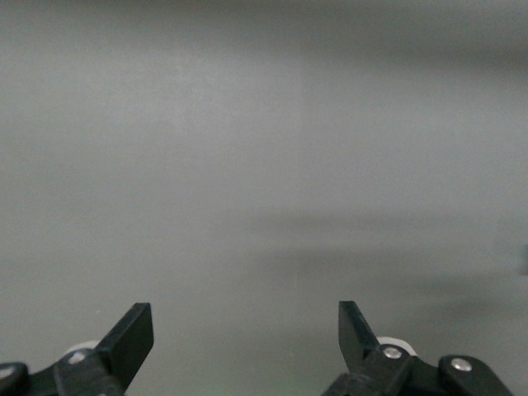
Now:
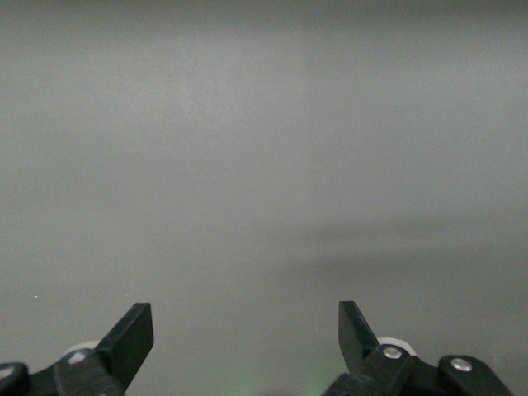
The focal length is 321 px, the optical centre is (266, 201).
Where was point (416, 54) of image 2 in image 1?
[411, 97]
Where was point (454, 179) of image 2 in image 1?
[435, 220]
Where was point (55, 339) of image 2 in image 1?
[13, 355]
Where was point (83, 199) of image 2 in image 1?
[59, 210]
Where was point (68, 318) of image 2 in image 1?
[31, 333]
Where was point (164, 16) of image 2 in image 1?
[163, 30]
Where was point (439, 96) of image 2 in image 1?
[429, 140]
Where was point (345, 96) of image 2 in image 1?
[340, 130]
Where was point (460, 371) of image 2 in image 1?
on the gripper
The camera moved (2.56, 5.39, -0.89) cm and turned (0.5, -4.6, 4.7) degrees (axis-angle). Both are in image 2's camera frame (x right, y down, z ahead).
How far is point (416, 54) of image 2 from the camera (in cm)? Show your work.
In image 1: (411, 97)
Lens distortion: small
Corrected for the turn = (411, 97) rotated by (-0.5, 4.6, -4.7) degrees = (433, 83)
Parallax in y = 83 - 54 = 29 px
Pixels from centre = 83 - 201 = -118 px
Depth = (focal length · move down - pixels from centre · move ahead) / parallax = (321 · 5.39 - (-118) · (-0.89)) / 29 = (1730.19 - 105.02) / 29 = 1625.17 / 29 = 56.0 cm
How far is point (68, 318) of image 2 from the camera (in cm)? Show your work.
In image 1: (31, 333)
Lens distortion: small
Corrected for the turn = (31, 333) rotated by (-0.5, 4.6, -4.7) degrees = (79, 346)
Parallax in y = 346 - 318 = 28 px
Pixels from centre = 346 - 201 = 145 px
Depth = (focal length · move down - pixels from centre · move ahead) / parallax = (321 · 5.39 - 145 · (-0.89)) / 28 = (1730.19 - (-129.05)) / 28 = 1859.24 / 28 = 66.4 cm
